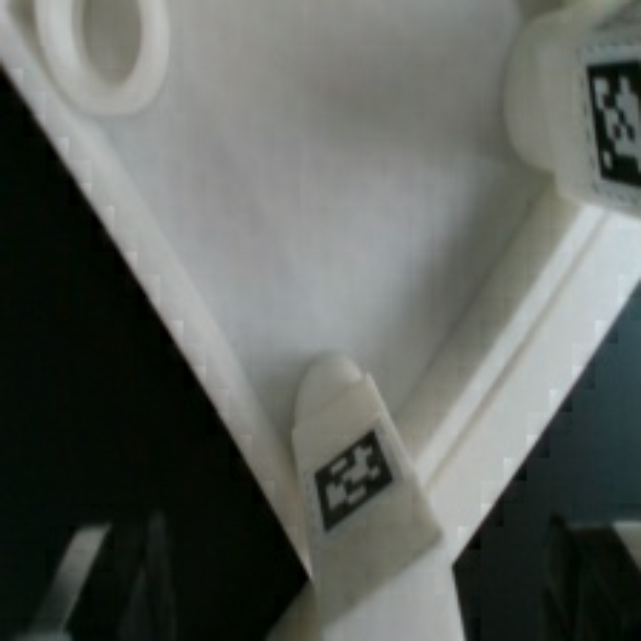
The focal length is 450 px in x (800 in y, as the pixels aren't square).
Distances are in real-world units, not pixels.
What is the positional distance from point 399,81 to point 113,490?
14.4cm

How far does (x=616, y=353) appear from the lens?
8.30 inches

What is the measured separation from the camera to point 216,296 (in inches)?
6.87

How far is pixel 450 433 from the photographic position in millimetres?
171

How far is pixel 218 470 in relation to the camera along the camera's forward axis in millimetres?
186

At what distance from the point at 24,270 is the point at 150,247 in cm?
5.2

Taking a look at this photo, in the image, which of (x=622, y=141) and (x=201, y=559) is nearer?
(x=622, y=141)

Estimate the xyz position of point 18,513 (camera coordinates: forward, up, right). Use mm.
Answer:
(175, -43, -118)

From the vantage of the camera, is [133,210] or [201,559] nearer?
[133,210]

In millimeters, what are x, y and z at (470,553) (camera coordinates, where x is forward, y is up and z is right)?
(211, -63, 68)

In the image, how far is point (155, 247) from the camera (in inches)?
6.11

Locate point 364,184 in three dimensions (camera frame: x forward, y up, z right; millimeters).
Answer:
(179, 29, 16)

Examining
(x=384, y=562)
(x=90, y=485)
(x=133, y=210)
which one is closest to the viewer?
(x=384, y=562)

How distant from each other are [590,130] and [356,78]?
80mm

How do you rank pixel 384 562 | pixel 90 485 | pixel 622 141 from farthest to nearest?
pixel 90 485 > pixel 622 141 > pixel 384 562

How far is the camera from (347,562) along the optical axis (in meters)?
0.11

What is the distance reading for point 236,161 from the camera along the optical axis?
0.556 ft

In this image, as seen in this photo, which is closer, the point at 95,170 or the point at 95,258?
the point at 95,170

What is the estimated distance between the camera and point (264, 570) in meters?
0.20

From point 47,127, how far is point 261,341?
0.08m

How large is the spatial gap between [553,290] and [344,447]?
89mm

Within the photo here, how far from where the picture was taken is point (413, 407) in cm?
18.9
